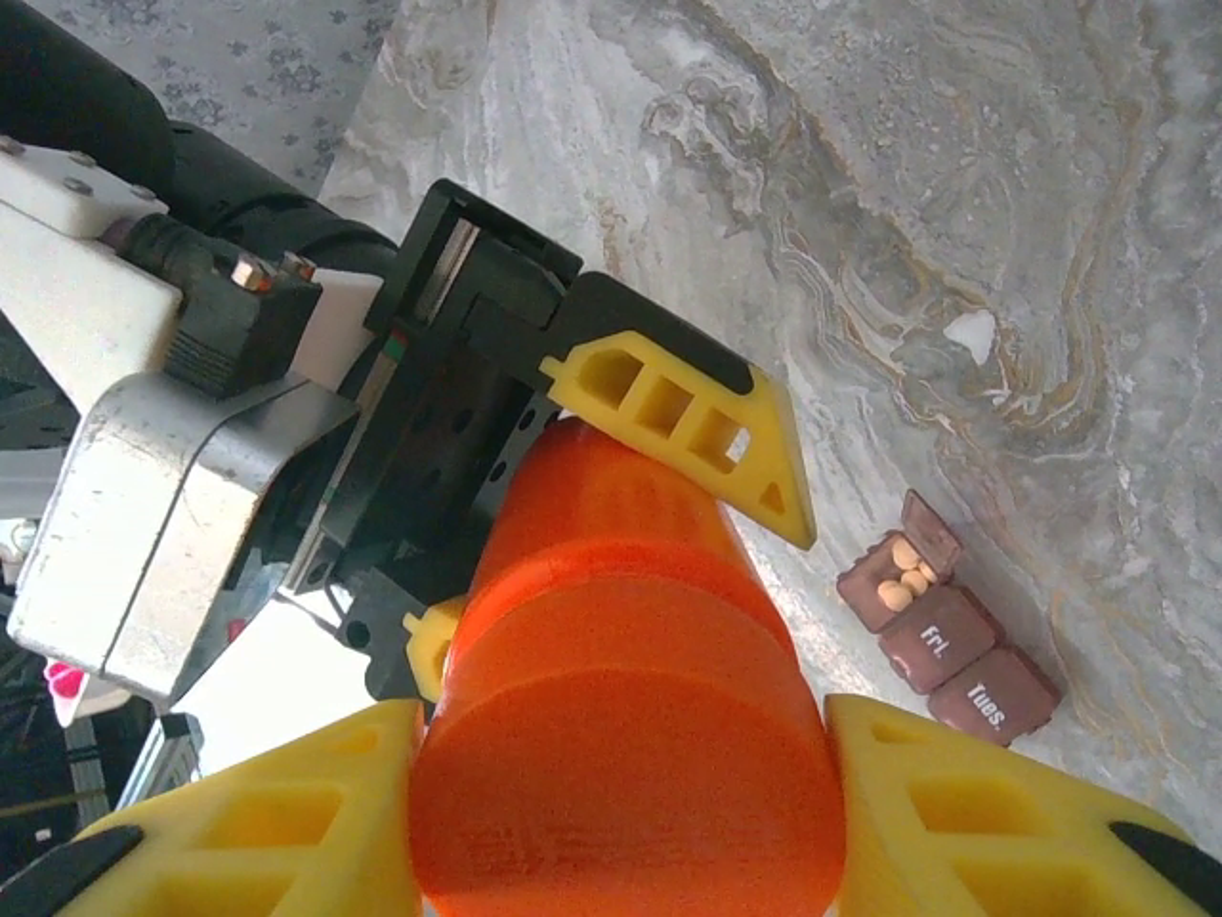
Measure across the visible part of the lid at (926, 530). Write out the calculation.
Actual size ≈ 2.7 cm
Edges: (905, 505), (954, 564)
Size in the image = √((954 − 905)² + (564 − 505)²) = 77 px
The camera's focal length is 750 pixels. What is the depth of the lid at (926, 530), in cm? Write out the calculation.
Distance from the camera = focal length × actual size ÷ size in the image = 750 × 2.7 ÷ 77 = 26.3 cm
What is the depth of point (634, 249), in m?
0.42
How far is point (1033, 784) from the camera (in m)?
0.07
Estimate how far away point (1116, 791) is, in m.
0.07
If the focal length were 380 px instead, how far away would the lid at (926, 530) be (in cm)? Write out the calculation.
Distance from the camera = focal length × actual size ÷ size in the image = 380 × 2.7 ÷ 77 = 13.3 cm
